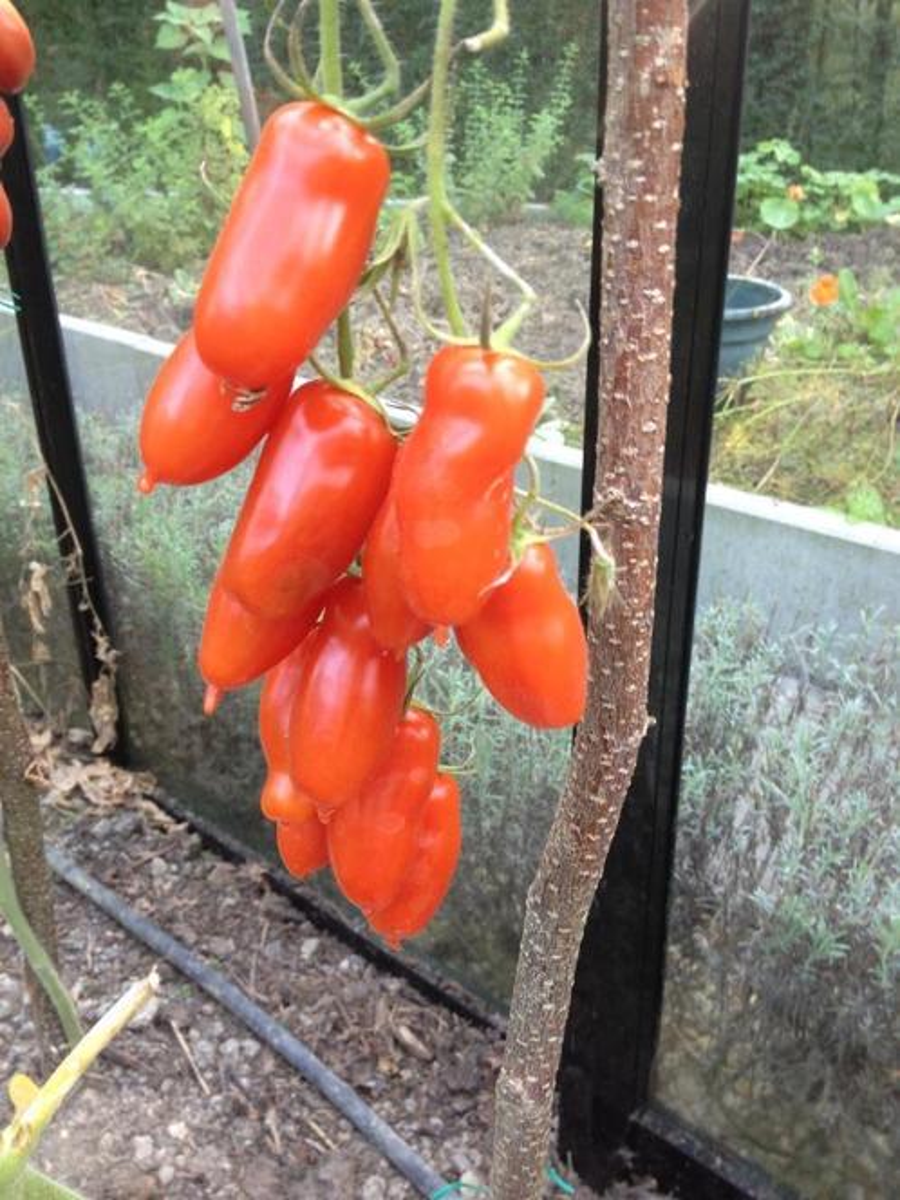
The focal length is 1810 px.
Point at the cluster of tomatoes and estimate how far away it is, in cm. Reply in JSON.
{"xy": [356, 528], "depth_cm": 67.0}
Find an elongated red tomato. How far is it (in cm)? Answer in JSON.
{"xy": [290, 244], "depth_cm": 61.6}
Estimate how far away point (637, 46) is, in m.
0.628
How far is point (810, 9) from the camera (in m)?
0.939
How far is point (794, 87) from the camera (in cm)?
96.7
